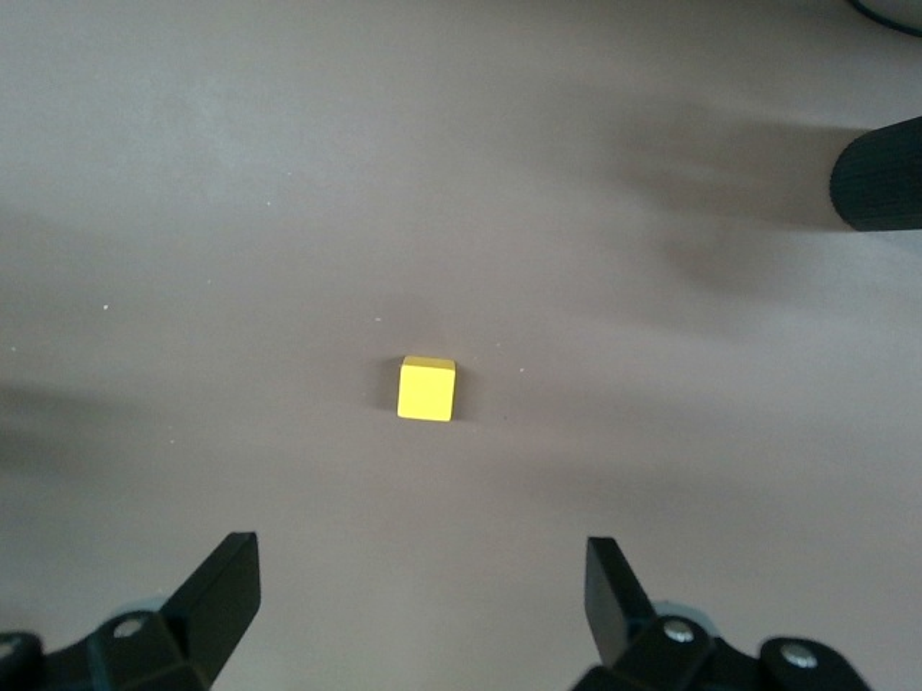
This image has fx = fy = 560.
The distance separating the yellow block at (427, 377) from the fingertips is 35.1cm.
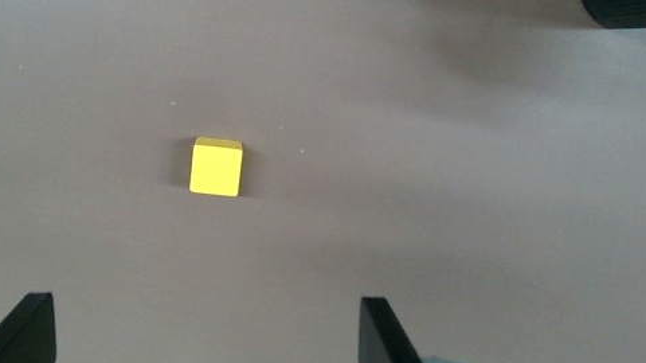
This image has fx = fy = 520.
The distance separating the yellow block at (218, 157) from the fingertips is 36.4cm.
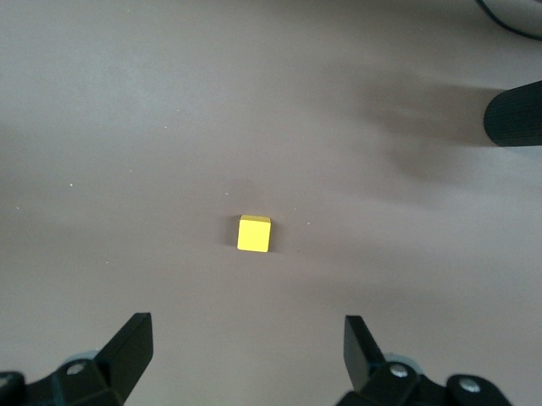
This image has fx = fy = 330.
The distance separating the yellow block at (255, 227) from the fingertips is 36.4cm.
